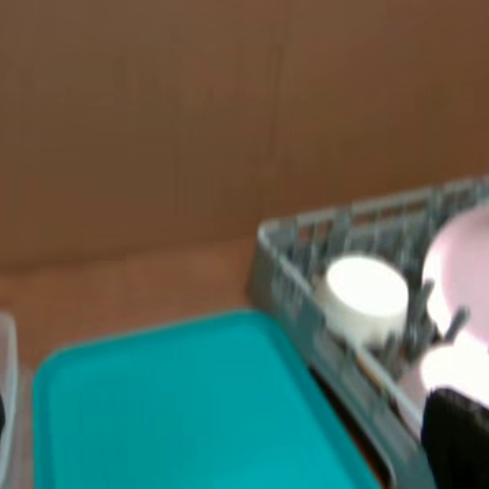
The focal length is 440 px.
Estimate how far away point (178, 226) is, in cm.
69.5
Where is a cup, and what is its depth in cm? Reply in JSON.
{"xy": [455, 367], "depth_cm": 43.0}
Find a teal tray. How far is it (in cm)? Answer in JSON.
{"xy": [181, 406], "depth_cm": 48.1}
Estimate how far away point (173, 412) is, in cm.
47.6
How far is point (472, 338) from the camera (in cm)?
53.1
